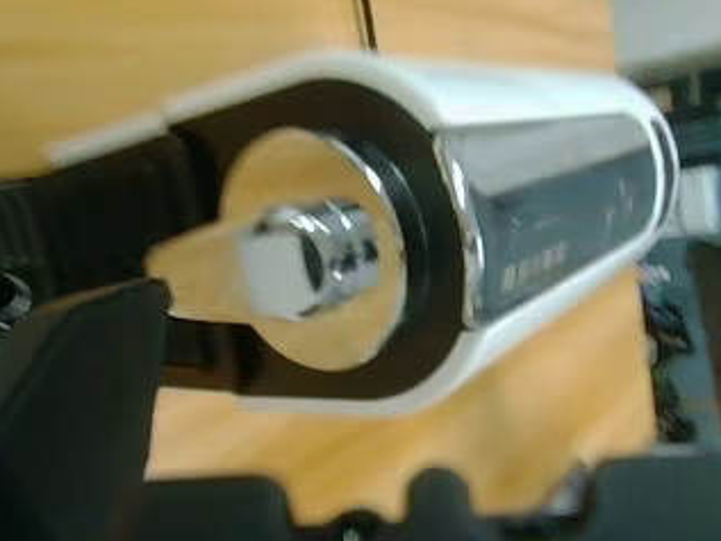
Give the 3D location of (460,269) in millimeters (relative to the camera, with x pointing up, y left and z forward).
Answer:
(0, -24, 163)

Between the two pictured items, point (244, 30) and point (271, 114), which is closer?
point (271, 114)

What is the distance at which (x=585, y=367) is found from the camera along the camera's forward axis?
0.823 metres

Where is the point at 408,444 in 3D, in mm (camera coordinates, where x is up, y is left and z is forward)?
(-132, -36, 503)

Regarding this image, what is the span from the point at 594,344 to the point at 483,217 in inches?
29.49

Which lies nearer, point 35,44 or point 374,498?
point 35,44

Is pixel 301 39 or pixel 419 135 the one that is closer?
pixel 419 135

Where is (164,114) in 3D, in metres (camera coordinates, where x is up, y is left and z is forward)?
(0.048, 0.060, 0.219)

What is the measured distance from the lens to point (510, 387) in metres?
0.652

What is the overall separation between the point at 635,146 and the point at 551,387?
0.530 metres

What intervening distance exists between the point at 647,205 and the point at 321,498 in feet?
0.906

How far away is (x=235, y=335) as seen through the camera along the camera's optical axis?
216 millimetres

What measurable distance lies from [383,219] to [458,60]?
0.477 metres

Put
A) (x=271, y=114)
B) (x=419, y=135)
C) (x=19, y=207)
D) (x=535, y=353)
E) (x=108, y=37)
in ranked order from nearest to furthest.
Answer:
(x=419, y=135) → (x=271, y=114) → (x=19, y=207) → (x=108, y=37) → (x=535, y=353)

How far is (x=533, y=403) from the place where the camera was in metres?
0.692

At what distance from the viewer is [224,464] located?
0.366 m

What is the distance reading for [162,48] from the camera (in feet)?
1.176

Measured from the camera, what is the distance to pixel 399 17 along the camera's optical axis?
531 mm

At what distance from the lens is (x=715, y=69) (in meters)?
2.363

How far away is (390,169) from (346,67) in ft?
0.092

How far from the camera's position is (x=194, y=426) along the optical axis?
1.158 ft

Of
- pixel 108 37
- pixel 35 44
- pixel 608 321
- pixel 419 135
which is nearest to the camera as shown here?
pixel 419 135

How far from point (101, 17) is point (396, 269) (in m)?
0.241
